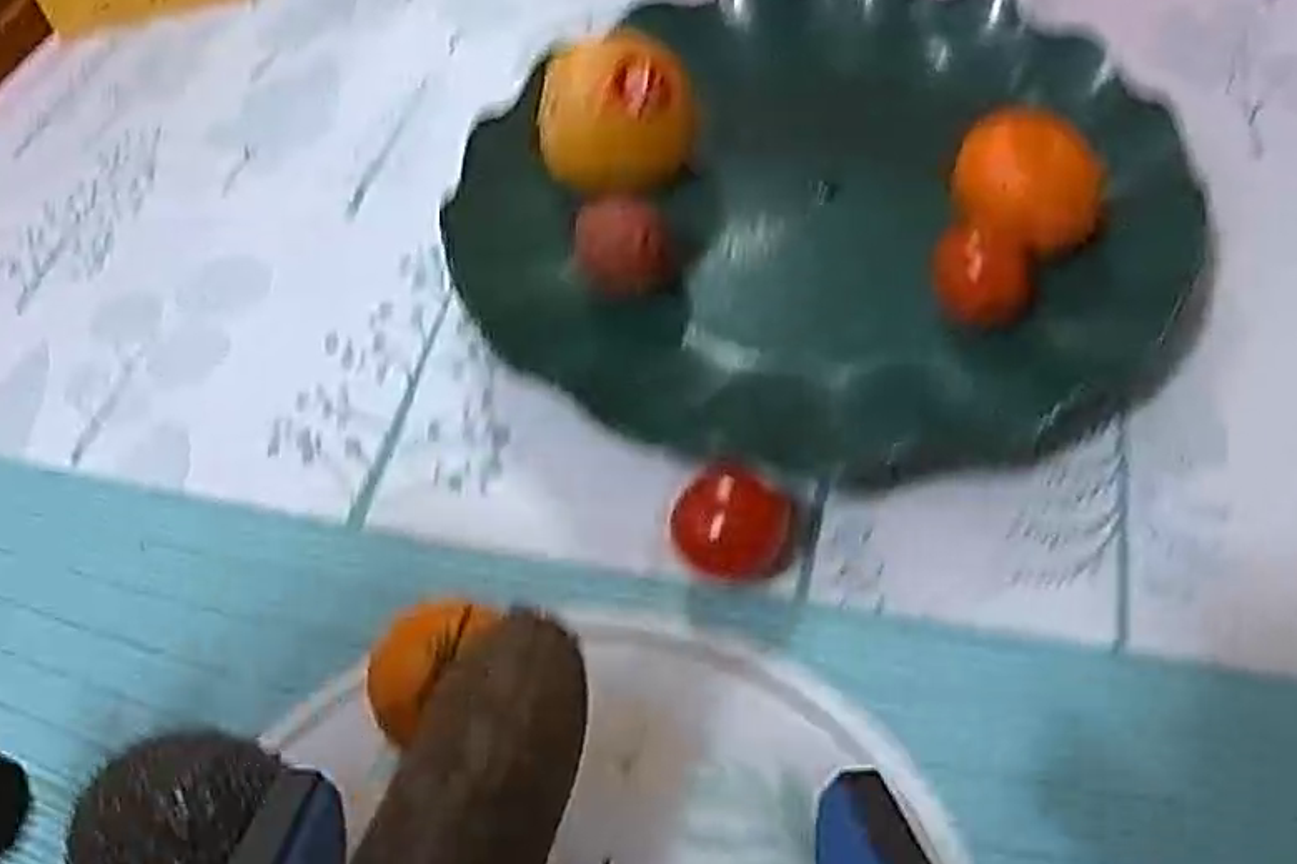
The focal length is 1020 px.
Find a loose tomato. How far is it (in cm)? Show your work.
Location: (726, 526)
Edge pixels: (709, 580), (761, 476)
Apparent size = √((761 - 709)² + (580 - 476)²) = 116 px
Real size ≈ 2.7 cm
Depth = focal length · real size / apparent size = 1020 · 2.7 / 116 = 23.7 cm
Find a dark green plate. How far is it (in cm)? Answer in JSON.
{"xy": [839, 395], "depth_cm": 26.5}
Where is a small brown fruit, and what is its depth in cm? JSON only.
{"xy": [621, 247], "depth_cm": 28.5}
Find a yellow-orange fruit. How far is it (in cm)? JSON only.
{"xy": [613, 107], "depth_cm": 29.5}
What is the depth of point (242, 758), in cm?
20.3
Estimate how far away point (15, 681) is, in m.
0.286
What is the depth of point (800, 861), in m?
0.210
